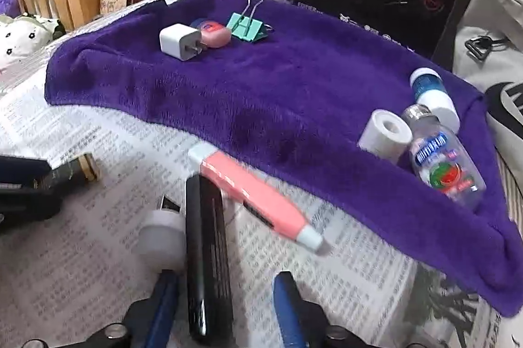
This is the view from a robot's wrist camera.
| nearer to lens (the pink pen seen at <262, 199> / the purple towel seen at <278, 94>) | the pink pen |
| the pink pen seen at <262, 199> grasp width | 1.6 cm |
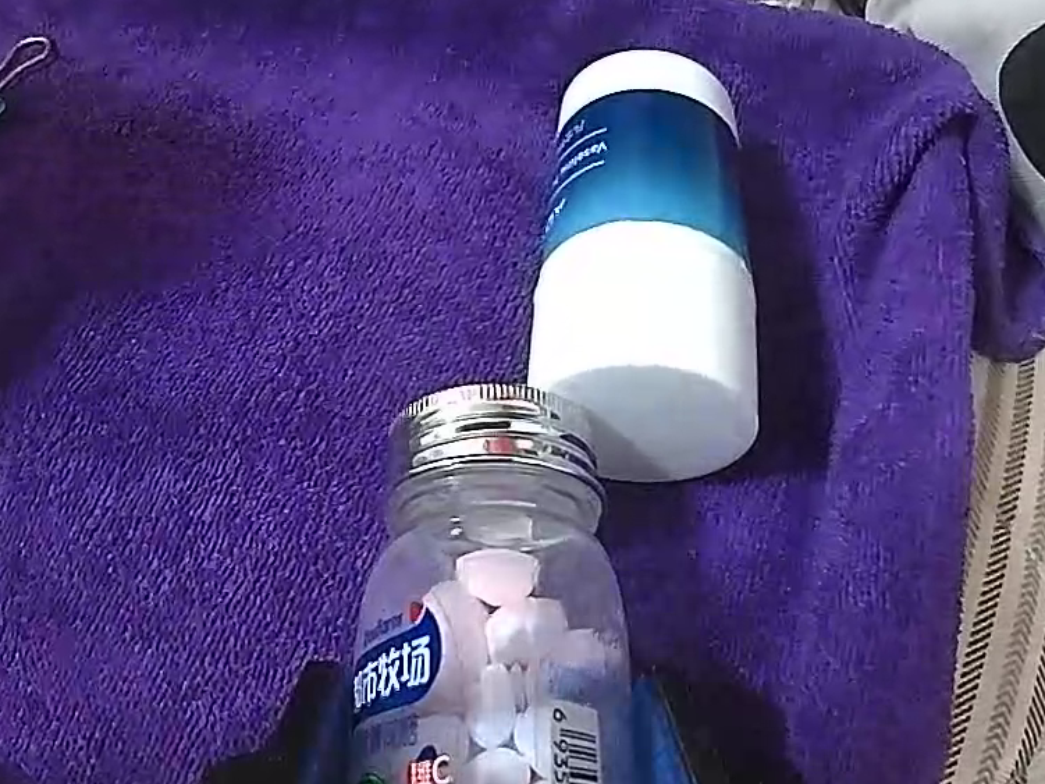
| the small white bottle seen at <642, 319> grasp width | 3.2 cm |
